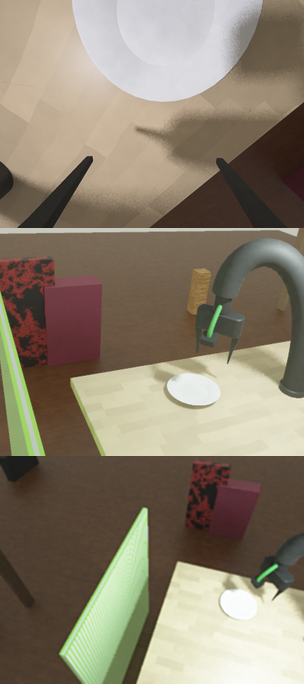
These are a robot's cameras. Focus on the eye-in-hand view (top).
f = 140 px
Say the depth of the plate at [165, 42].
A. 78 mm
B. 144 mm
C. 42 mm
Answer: B
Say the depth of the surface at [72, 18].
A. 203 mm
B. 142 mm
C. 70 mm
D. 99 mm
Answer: B
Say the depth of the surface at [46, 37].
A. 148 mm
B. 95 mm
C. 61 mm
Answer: A
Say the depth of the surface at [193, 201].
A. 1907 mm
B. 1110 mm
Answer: B
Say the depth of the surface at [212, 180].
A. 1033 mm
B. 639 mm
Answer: A
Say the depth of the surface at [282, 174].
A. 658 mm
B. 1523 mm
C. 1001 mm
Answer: C
